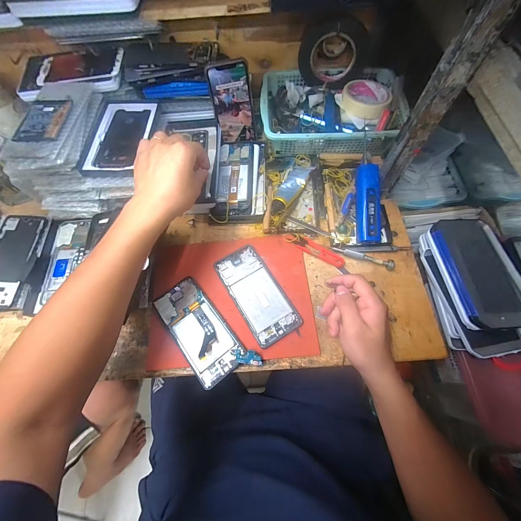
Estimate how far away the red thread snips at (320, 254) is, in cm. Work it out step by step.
Edges: (284, 236), (349, 273)
Real span across the line of sight ~ 13.0 cm
Apparent span = sqrt((349 - 284)**2 + (273 - 236)**2) = 75 px
Focal length ~ 250 px
Depth = focal length * real span / apparent span = 250 * 13.0 / 75 = 43.3 cm
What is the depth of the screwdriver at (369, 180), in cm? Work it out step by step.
Edges: (365, 131), (369, 244)
Real span across the line of sight ~ 19.3 cm
Apparent span = sqrt((369 - 365)**2 + (244 - 131)**2) = 113 px
Depth = focal length * real span / apparent span = 250 * 19.3 / 113 = 42.7 cm
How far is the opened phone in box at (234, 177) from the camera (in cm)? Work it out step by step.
Edges: (237, 143), (237, 221)
Real span across the line of sight ~ 14.9 cm
Apparent span = 221 - 143 = 78 px
Depth = focal length * real span / apparent span = 250 * 14.9 / 78 = 47.8 cm
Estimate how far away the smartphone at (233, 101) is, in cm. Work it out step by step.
Edges: (225, 61), (239, 141)
Real span across the line of sight ~ 15.5 cm
Apparent span = sqrt((239 - 225)**2 + (141 - 61)**2) = 81 px
Depth = focal length * real span / apparent span = 250 * 15.5 / 81 = 47.8 cm
